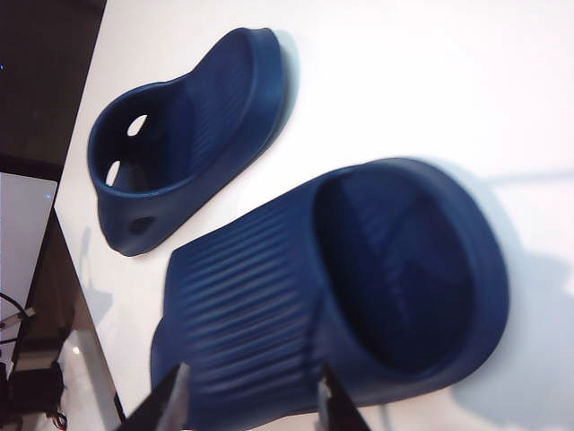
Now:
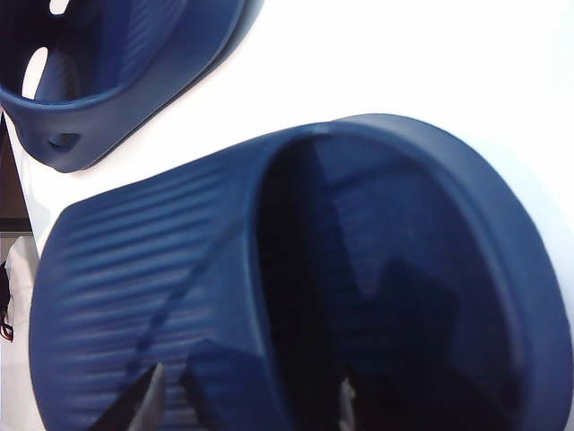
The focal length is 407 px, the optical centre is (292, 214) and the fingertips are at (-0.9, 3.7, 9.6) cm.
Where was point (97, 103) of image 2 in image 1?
[176, 189]
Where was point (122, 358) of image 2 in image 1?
[242, 335]
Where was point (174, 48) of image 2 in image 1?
[239, 139]
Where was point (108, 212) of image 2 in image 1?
[210, 249]
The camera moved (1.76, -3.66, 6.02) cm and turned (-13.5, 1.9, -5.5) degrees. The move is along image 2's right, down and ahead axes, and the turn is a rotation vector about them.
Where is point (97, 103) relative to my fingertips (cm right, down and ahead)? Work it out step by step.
Match in image 1: (176, 189)
Lens distortion: small
Without the rotation = (176, 189) rotated by (13.5, -1.9, 5.5) degrees = (163, 76)
Disparity in x = 163 - 97 = 66 px
Pixels from centre = 163 - 292 = -129 px
Depth = (focal length × move right - pixels from centre × move ahead) / disparity = (407 × 1.76 - (-129) × 6.02) / 66 = (716.32 - (-776.58)) / 66 = 1492.9 / 66 = 22.6 cm
Right of the camera = (x - centre x) × depth / focal length = (97 - 292) × 22.6 / 407 = -10.8 cm
Down from the camera = (y - centre y) × depth / focal length = (103 - 214) × 22.6 / 407 = -6.2 cm
From the fingertips = (right, down, depth) - fingertips = (-10.8, -6.2, 22.6) - (-0.9, 3.7, 9.6) = (-9.9, -9.9, 13.0) cm
Between the fingers? no
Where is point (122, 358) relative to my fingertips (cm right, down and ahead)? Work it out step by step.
Match in image 1: (242, 335)
Lens distortion: small
Without the rotation = (242, 335) rotated by (13.5, -1.9, 5.5) degrees = (224, 230)
Disparity in y = 230 - 358 = -128 px
Pixels from centre = 230 - 214 = 16 px
Depth = (focal length × move down - pixels from centre × move ahead) / disparity = (407 × (-3.66) - 16 × 6.02) / (-128) = (-1489.62 - 96.32) / (-128) = -1585.94 / (-128) = 12.4 cm
Right of the camera = (x - centre x) × depth / focal length = (122 - 292) × 12.4 / 407 = -5.2 cm
Down from the camera = (y - centre y) × depth / focal length = (358 - 214) × 12.4 / 407 = 4.4 cm
From the fingertips = (right, down, depth) - fingertips = (-5.2, 4.4, 12.4) - (-0.9, 3.7, 9.6) = (-4.3, 0.7, 2.8) cm
Between the fingers? no
